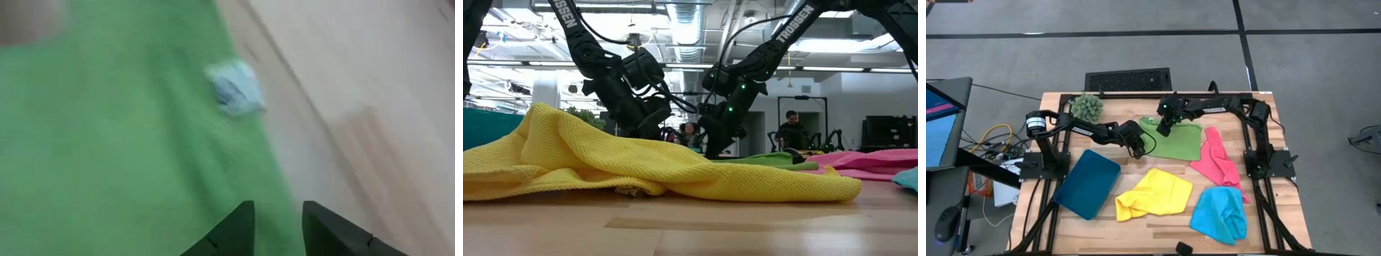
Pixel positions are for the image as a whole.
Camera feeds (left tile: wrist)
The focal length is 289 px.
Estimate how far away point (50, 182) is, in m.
0.12
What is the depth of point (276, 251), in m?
0.12
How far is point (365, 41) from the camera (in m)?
0.14
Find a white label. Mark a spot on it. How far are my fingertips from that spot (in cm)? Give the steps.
Where the fingertips would meet: pixel (279, 211), depth ~ 10.9 cm
White label: pixel (235, 86), depth ~ 13.1 cm
Forward = object depth - fingertip depth = 13.1 - 10.9 = 2.2 cm
Right of the fingertips ~ -1.8 cm
Down from the fingertips ~ -5.3 cm
Total distance = sqrt(forward**2 + right**2 + down**2) = sqrt(2.2**2 + (-1.8)**2 + (-5.3)**2) = 6.0 cm
